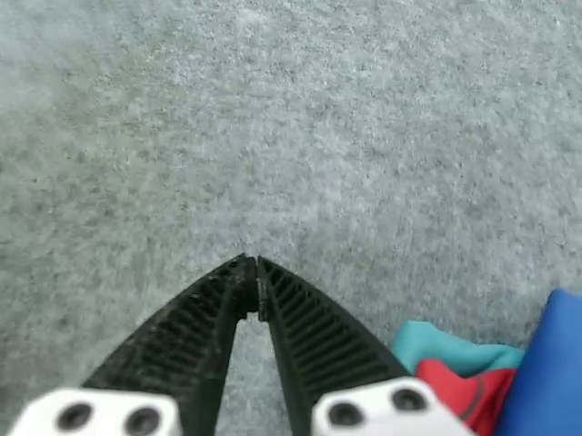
the spot at pixel 281,67 further from lens than the spot at pixel 137,304

Yep.

Camera distance of the table near 364,109?

Approx. 19.7 centimetres.

please estimate depth for the spot at pixel 432,305

Approx. 18.3 centimetres.

Farther one, the spot at pixel 45,386 or the spot at pixel 237,39?

The spot at pixel 237,39.

I want to know how far the spot at pixel 478,134 is from the camera.

Approx. 20.7 centimetres.

Depth to the spot at pixel 354,144, please.

Approx. 19.2 centimetres.

Kindly provide the distance between the spot at pixel 432,305 and the table near 364,109.

Approx. 9.6 centimetres.

